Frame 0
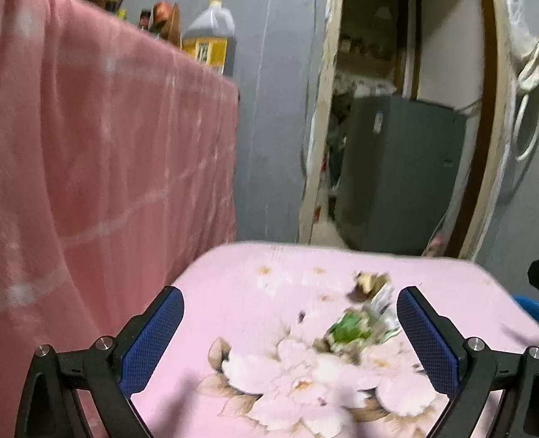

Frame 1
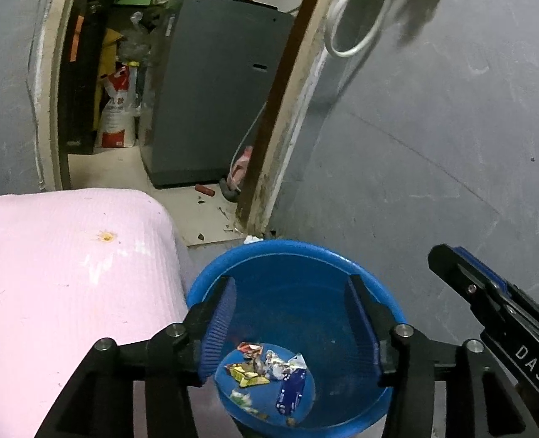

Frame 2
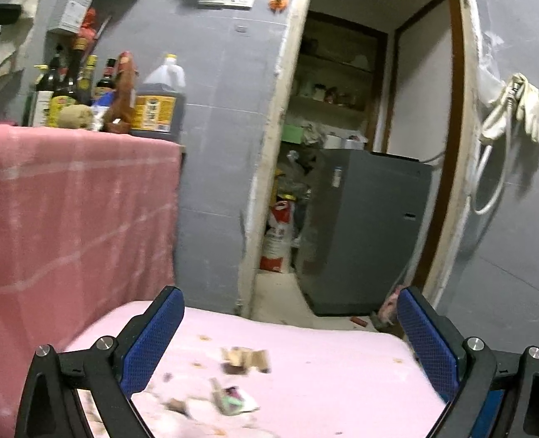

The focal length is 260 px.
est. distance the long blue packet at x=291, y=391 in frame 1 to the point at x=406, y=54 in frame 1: 83.7 centimetres.
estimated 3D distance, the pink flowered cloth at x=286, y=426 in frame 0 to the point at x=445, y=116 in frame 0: 133.2 centimetres.
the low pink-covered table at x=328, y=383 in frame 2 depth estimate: 25.3 centimetres.
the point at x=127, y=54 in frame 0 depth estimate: 12.1 centimetres.
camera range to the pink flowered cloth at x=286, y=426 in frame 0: 12.2 centimetres.
